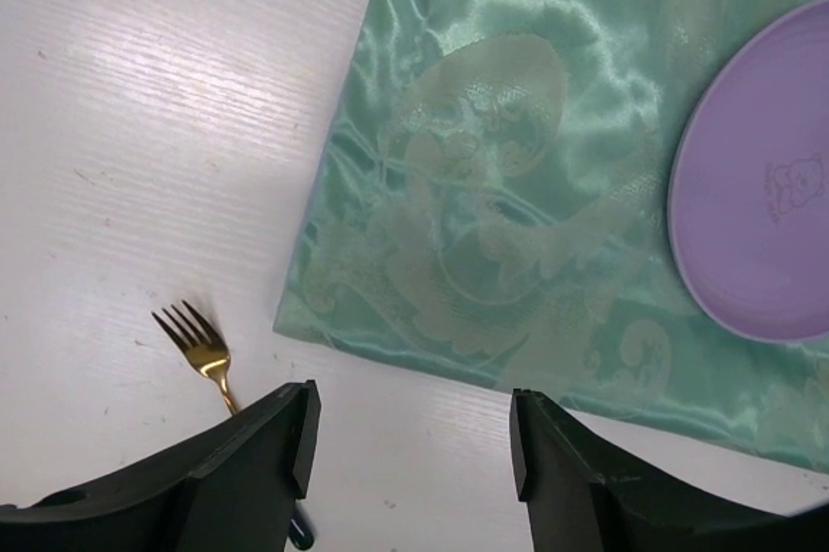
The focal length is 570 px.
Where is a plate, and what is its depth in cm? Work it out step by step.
Position in the image: (782, 187)
Opposite edges: (780, 19), (780, 341)
Span in the image = 341 - 19 = 322 px
Actual span ≈ 19.1 cm
Distance from the camera = focal length × actual span / span in the image = 570 × 19.1 / 322 = 33.8 cm
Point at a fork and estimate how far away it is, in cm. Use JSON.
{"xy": [195, 337], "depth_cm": 32.2}
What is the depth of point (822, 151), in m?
0.340
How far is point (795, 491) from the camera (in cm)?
44.6
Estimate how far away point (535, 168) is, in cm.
31.8
